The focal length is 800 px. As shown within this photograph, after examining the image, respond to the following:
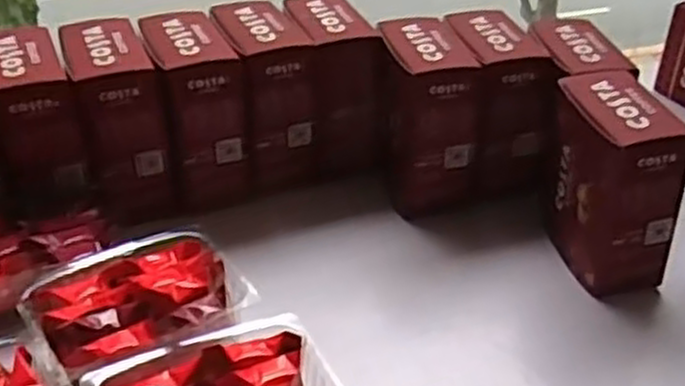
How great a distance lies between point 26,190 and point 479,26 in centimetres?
34.3

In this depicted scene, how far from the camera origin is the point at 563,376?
1.579ft

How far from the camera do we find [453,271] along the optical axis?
1.906ft

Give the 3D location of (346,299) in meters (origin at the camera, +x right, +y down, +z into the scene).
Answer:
(0.003, 0.075, 0.564)

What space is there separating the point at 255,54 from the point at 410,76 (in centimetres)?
10.8

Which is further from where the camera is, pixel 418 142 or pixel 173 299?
pixel 418 142

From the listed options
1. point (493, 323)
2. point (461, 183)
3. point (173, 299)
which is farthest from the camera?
point (461, 183)

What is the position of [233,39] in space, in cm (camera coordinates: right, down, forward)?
(-7.7, -10.8, 57.2)

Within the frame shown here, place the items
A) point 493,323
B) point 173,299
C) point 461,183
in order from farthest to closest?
1. point 461,183
2. point 493,323
3. point 173,299

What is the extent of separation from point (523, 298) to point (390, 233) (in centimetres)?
11.9

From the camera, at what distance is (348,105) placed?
0.606 metres

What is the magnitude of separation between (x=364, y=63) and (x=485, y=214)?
0.474 ft

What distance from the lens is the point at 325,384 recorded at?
1.372 ft

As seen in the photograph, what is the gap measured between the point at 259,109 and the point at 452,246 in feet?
0.573

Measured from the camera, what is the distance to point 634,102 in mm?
507

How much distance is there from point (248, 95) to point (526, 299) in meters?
0.241

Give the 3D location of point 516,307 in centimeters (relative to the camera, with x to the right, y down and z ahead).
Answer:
(11.8, 7.8, 53.9)

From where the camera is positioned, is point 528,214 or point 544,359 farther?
point 528,214

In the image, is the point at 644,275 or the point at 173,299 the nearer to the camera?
the point at 173,299

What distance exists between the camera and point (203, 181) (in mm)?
596

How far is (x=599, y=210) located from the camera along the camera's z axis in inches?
20.09

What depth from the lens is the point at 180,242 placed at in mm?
509

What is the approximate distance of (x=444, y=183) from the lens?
0.588 m
